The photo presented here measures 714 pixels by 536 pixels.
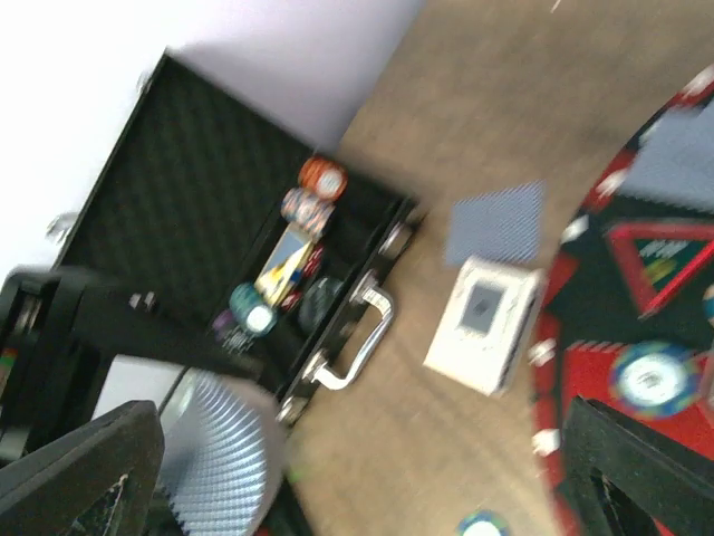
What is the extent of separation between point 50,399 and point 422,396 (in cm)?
27.5

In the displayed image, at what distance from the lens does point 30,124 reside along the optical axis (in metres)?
0.478

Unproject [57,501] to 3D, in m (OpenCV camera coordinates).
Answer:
(-0.044, 0.035, 0.064)

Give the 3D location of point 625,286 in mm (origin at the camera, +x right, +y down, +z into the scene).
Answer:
(178, 12, 284)

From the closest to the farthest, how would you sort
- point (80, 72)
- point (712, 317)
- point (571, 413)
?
point (571, 413) → point (712, 317) → point (80, 72)

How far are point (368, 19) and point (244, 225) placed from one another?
34.0 cm

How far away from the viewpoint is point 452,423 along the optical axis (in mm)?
343

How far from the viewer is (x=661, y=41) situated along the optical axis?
323mm

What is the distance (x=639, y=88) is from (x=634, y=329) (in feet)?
0.603

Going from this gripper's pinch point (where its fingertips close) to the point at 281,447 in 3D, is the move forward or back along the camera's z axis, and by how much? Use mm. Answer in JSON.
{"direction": "forward", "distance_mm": 78}

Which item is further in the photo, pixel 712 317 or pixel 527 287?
pixel 527 287

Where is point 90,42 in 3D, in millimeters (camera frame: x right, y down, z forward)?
(-289, -246, 472)

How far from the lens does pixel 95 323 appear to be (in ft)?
0.547

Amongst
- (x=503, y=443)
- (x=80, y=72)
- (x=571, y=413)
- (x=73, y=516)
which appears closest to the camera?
(x=73, y=516)

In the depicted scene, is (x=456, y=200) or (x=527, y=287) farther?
(x=456, y=200)

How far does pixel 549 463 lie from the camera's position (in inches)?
11.08

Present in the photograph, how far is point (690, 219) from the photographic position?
10.56 inches

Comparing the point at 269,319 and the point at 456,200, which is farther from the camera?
the point at 269,319

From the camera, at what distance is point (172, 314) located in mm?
220

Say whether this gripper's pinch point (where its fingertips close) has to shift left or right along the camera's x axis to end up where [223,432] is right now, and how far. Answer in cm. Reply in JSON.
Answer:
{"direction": "left", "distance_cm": 5.4}

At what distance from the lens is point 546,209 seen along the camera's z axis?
34.5 centimetres

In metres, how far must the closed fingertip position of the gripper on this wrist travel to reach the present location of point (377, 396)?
0.323

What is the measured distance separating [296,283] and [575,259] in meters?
0.319

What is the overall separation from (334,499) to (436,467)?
0.396ft

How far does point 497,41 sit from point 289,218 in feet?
1.020

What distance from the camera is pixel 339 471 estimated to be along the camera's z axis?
40.8 cm

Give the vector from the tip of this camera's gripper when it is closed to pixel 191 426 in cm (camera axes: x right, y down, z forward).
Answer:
(-7.5, 3.6, 9.9)
